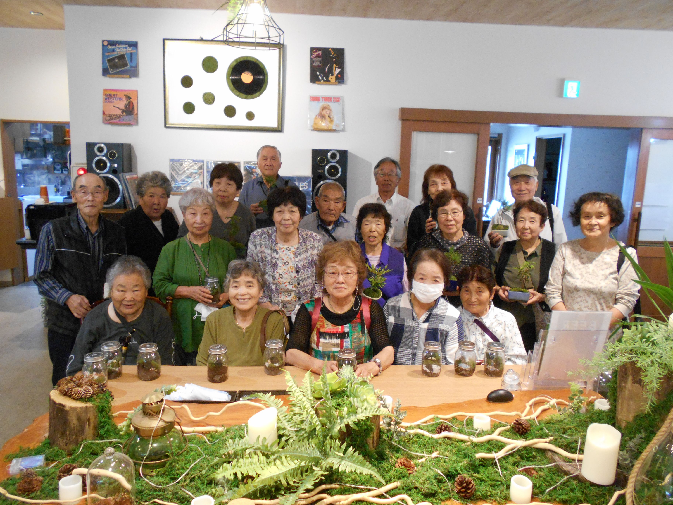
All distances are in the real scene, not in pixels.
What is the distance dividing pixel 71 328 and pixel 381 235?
197cm

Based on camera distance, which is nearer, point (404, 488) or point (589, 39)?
point (404, 488)

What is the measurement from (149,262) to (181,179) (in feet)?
5.78

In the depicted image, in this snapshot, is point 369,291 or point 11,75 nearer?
point 369,291

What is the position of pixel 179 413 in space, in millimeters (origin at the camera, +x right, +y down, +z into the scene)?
(-550, 566, 1664)

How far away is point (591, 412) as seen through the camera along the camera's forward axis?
1.53 m

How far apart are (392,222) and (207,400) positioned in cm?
287

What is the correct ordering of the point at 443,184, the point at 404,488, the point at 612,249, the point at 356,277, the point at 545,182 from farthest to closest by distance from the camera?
1. the point at 545,182
2. the point at 443,184
3. the point at 612,249
4. the point at 356,277
5. the point at 404,488

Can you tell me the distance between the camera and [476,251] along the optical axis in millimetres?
3035

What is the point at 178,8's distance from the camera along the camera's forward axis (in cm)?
468

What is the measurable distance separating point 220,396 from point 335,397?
60cm

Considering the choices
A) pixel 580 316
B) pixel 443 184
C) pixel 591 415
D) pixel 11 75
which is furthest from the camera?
pixel 11 75

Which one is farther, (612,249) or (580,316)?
(612,249)

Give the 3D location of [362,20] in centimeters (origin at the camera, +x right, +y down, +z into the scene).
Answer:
(26, -235, 481)

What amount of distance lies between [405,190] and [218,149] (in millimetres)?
2014

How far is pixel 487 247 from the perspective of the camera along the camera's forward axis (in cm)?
307

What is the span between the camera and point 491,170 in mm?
9750

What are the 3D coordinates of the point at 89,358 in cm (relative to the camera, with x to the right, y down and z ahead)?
(-92, 40, 177)

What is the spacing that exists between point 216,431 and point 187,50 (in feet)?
14.1

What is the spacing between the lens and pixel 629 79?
508cm

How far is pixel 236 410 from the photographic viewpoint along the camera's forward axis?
5.55ft

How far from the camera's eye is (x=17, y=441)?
1492 millimetres

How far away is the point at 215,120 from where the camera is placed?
488cm
